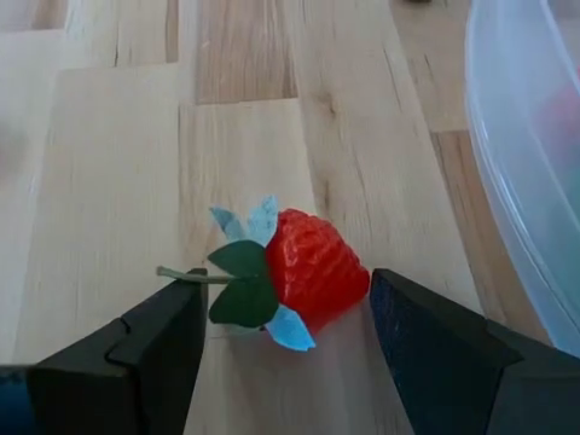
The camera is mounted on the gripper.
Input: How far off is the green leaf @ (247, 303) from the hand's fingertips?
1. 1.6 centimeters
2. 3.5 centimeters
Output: 1. 1.6 centimeters
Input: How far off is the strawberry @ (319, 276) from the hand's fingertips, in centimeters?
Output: 1.2 centimeters
